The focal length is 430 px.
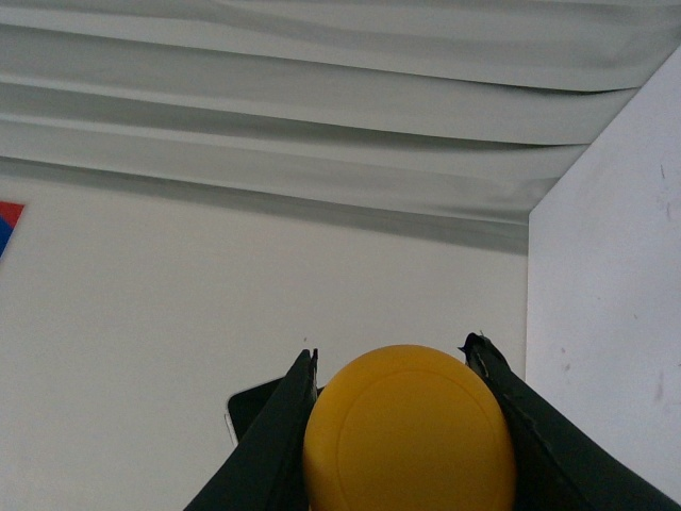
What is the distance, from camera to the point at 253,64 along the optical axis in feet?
1.721

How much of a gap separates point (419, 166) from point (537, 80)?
0.233 meters

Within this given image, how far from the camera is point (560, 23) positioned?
43.7 centimetres

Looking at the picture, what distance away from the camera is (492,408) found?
0.074 meters

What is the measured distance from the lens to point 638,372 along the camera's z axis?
1.532ft

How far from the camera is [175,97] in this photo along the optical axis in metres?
0.598

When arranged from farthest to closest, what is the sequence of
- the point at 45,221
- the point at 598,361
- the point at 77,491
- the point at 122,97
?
1. the point at 45,221
2. the point at 77,491
3. the point at 122,97
4. the point at 598,361

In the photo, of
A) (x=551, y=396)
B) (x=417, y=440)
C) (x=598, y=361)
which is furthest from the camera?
(x=551, y=396)

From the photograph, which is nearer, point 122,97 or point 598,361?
point 598,361

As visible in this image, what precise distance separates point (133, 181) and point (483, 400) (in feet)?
3.269

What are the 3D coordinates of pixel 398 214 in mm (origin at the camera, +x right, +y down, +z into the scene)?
(119, -96, 885)

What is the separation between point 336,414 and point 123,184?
0.994 m

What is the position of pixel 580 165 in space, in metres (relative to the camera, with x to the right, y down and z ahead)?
(0.371, -0.148, 0.652)

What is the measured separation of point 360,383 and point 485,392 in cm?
2.3

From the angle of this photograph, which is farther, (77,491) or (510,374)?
(77,491)

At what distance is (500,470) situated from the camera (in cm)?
6.9

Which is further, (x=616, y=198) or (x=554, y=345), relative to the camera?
(x=554, y=345)

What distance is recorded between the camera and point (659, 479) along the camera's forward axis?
41.7cm

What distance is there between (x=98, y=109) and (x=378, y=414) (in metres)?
0.751

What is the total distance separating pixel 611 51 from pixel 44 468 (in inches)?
42.01

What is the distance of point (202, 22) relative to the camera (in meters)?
0.472

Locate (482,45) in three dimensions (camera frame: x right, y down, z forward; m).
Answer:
(0.157, -0.239, 0.466)

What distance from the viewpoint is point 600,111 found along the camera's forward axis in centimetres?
56.2
